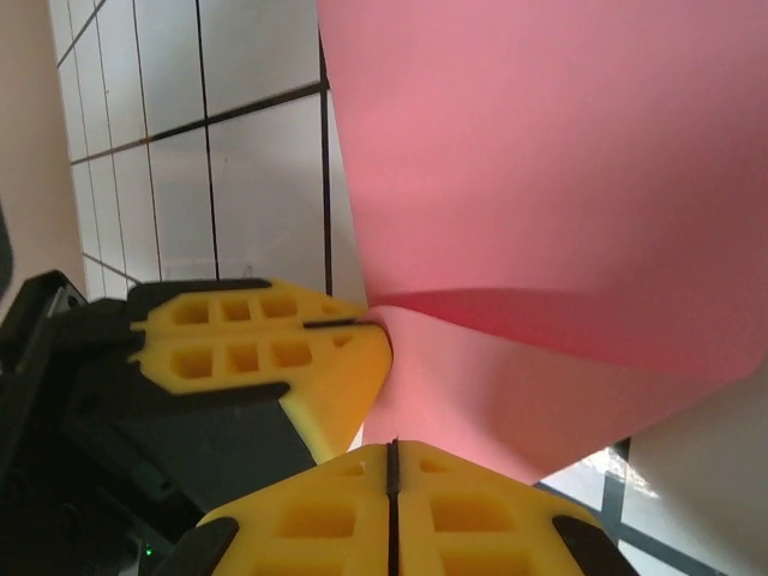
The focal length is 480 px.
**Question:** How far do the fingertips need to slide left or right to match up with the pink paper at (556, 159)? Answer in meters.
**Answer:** right 0.032

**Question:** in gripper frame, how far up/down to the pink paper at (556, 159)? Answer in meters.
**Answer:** up 0.054

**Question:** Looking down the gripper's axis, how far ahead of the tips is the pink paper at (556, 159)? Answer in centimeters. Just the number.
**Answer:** 2.8

